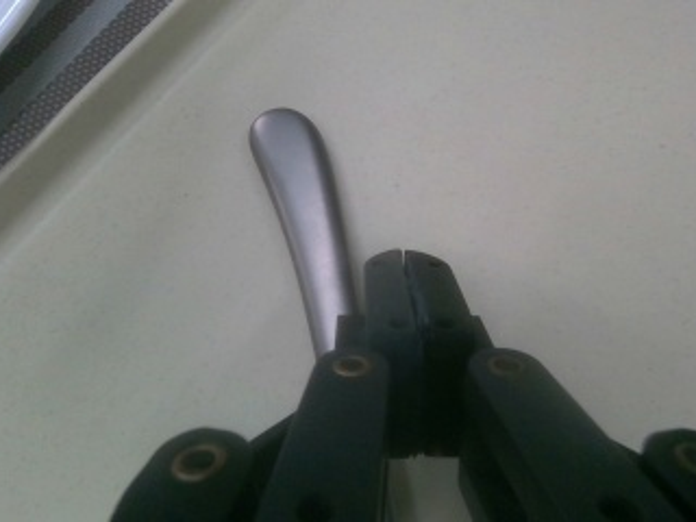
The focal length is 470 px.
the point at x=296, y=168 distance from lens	12.5cm
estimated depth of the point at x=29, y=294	12.2cm
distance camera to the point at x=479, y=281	11.7cm
